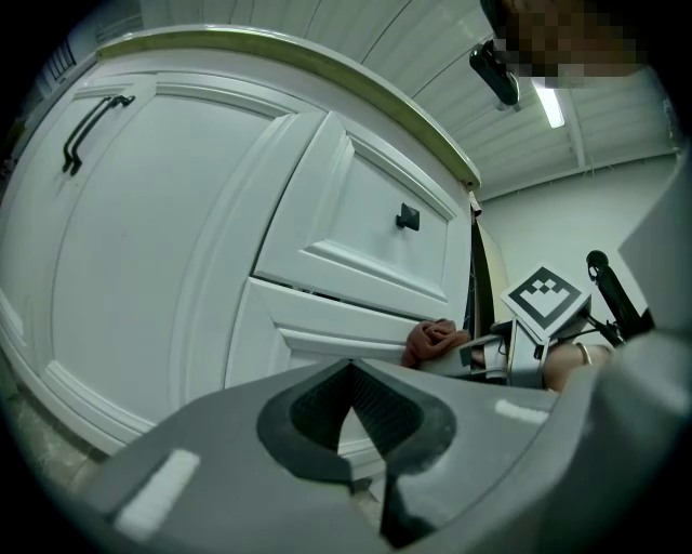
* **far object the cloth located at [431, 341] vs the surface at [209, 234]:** cloth located at [431, 341]
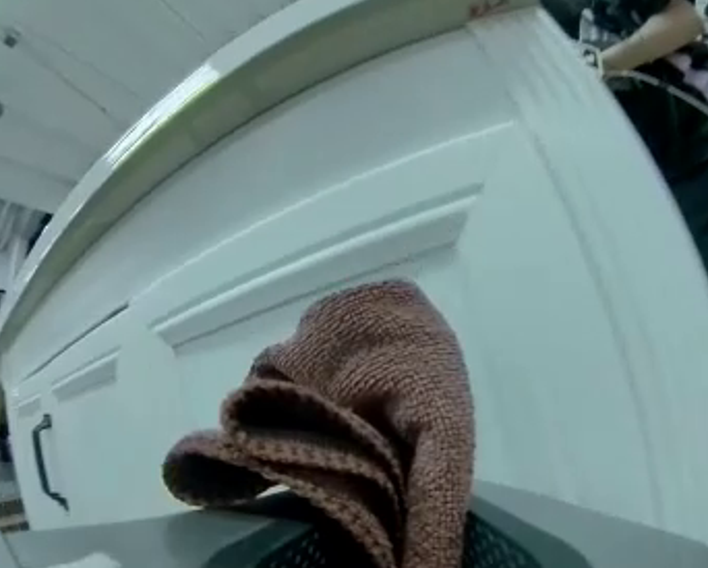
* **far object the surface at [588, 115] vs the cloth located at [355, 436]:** surface at [588, 115]
